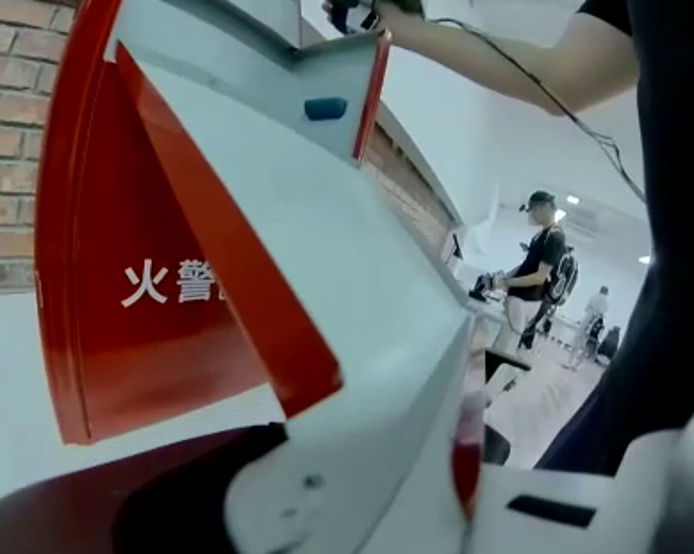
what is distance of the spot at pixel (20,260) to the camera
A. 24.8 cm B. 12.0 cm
A

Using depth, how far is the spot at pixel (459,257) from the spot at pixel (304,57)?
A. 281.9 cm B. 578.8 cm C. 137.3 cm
A

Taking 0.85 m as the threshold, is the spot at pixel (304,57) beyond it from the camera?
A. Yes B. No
B

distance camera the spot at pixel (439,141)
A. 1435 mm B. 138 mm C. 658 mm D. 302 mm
A

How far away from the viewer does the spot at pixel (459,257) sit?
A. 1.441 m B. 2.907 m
B

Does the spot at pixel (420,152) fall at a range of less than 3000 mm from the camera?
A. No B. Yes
B

